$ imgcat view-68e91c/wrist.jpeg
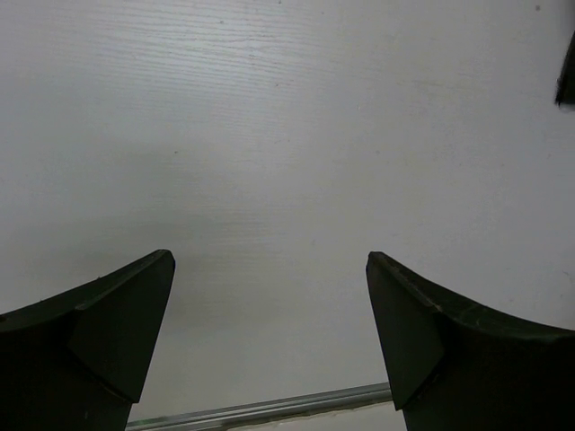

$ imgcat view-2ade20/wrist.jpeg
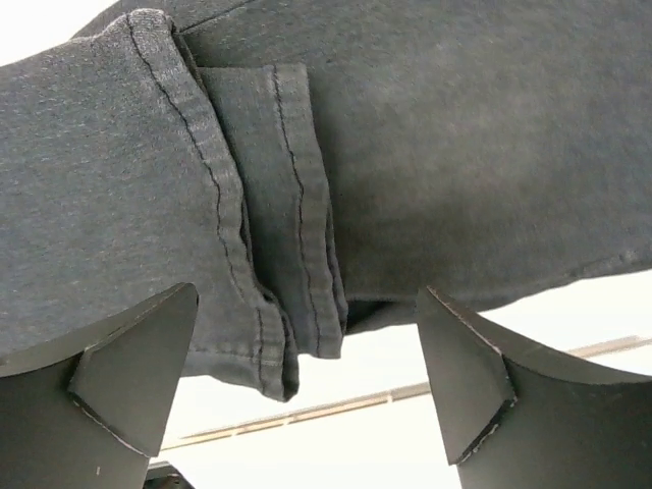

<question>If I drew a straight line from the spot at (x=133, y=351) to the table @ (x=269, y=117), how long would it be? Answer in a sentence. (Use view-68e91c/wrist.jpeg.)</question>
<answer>The vector from the spot at (x=133, y=351) to the table @ (x=269, y=117) has a length of 275 mm.</answer>
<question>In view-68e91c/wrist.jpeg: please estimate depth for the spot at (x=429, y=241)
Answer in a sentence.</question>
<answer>In camera coordinates, the spot at (x=429, y=241) has a depth of 436 mm.</answer>
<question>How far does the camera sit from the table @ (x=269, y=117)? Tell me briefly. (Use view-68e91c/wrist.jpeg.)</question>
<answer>The depth of the table @ (x=269, y=117) is 345 mm.</answer>
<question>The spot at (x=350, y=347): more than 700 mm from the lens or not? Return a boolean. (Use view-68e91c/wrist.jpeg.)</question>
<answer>False</answer>
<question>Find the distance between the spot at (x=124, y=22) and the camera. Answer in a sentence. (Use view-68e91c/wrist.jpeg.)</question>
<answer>The picture puts the spot at (x=124, y=22) at a depth of 292 mm.</answer>
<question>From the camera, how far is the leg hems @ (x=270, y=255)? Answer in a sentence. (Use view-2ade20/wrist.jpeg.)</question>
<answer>The estimated depth of the leg hems @ (x=270, y=255) from the camera is 211 mm.</answer>
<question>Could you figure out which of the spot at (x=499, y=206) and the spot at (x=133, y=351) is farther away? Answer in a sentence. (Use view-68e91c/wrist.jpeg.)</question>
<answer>Between the spot at (x=499, y=206) and the spot at (x=133, y=351), the greater distance from the camera belongs to the spot at (x=499, y=206).</answer>
